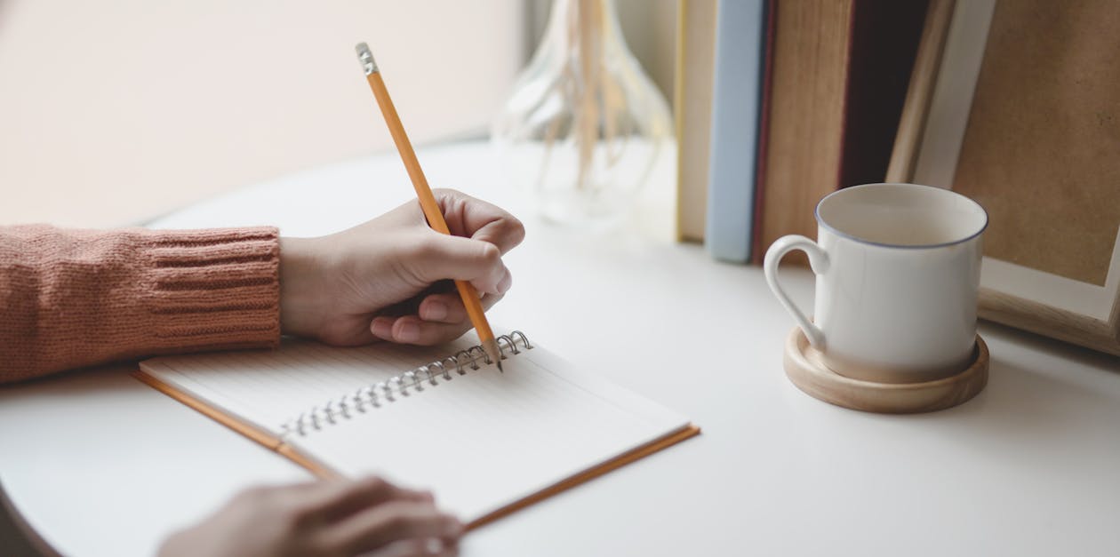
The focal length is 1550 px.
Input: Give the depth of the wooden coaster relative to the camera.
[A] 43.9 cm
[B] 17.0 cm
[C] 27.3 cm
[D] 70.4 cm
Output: [D]
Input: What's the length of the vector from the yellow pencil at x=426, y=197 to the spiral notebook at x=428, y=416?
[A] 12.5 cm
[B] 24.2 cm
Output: [A]
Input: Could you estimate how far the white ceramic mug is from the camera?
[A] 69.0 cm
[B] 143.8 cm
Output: [A]
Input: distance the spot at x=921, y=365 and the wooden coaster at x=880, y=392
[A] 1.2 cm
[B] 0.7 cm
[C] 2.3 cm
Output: [C]
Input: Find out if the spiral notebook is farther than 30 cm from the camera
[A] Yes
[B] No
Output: [A]
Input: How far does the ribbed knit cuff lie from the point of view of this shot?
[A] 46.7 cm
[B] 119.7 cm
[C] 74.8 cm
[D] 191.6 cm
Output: [C]
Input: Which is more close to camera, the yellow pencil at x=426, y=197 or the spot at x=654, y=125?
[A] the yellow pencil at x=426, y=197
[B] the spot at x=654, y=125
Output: [A]
